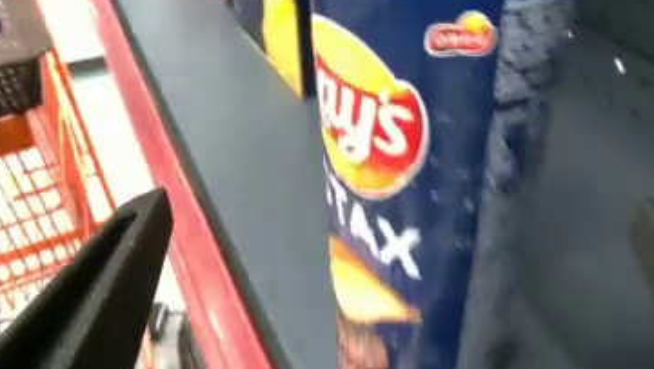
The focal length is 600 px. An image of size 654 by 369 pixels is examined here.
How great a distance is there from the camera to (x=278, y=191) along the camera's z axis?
38.2 centimetres

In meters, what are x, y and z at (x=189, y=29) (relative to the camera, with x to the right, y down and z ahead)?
(-0.125, -0.142, 0.571)

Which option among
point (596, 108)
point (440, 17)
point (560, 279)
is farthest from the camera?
point (596, 108)

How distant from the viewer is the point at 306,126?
43.9 centimetres

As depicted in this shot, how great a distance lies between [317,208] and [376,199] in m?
0.192

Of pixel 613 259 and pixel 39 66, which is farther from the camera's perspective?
pixel 39 66

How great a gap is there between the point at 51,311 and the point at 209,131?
1.176 ft

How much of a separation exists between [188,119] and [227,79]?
0.202 feet

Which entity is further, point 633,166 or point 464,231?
point 633,166

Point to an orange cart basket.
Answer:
(22, 175)

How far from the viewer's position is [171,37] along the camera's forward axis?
563 millimetres

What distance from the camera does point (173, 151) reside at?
16.64 inches

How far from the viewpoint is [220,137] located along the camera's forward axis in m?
0.434

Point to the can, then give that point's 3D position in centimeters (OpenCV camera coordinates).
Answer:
(431,175), at (2.9, -0.3, 16.5)

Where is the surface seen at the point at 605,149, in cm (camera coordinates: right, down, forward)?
(18.6, -2.3, 38.9)

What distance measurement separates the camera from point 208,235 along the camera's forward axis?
0.353m

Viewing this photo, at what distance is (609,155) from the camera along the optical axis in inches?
15.12

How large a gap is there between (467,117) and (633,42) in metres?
0.332

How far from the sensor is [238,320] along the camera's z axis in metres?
0.307
